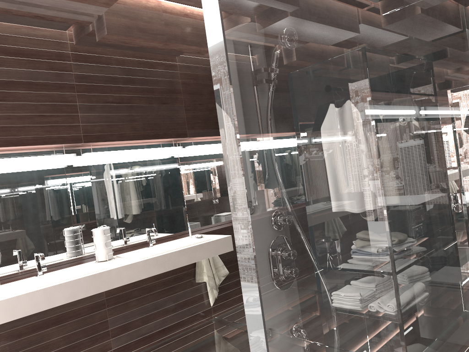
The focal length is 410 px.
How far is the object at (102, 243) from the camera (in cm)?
310.9
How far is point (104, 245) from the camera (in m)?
3.049
